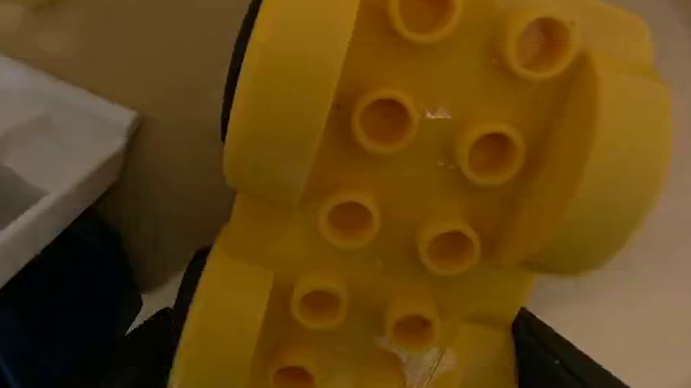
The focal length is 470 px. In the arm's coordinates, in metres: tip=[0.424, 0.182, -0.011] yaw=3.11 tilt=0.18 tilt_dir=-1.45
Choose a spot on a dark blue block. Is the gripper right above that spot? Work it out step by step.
Dark blue block: at (46, 318)
Spot straight below the gripper: (337, 330)
Offset right in the image ≈ -0.046 m
Offset up in the image ≈ 0.015 m
Image right, in the arm's axes = (cos(yaw), sin(yaw)) = (cos(3.11), sin(3.11)) = (-1.000, 0.032)
Image up, in the arm's axes = (-sin(yaw), cos(yaw)) = (-0.032, -1.000)
Move = offset right × image right + offset up × image up = -0.046 × (-1.000, 0.032) + 0.015 × (-0.032, -1.000) = (0.046, -0.016) m
Target = tip + move = (0.424, 0.182) + (0.046, -0.016) = (0.470, 0.166) m
Length of the move = √(0.046² + (-0.016)²) = 0.049 m
Lined up (within 0.02 m)? 0.049 ≥ 0.02, so no
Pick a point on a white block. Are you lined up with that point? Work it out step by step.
White block: at (32, 162)
Spot straight below the gripper: (337, 330)
Offset right in the image ≈ -0.048 m
Offset up in the image ≈ 0.038 m
Image right, in the arm's axes = (cos(yaw), sin(yaw)) = (cos(3.11), sin(3.11)) = (-1.000, 0.032)
Image up, in the arm's axes = (-sin(yaw), cos(yaw)) = (-0.032, -1.000)
Move = offset right × image right + offset up × image up = -0.048 × (-1.000, 0.032) + 0.038 × (-0.032, -1.000) = (0.047, -0.040) m
Target = tip + move = (0.424, 0.182) + (0.047, -0.040) = (0.471, 0.142) m
Length of the move = √(0.047² + (-0.040)²) = 0.062 m
Lined up (within 0.02 m)? 0.062 ≥ 0.02, so no
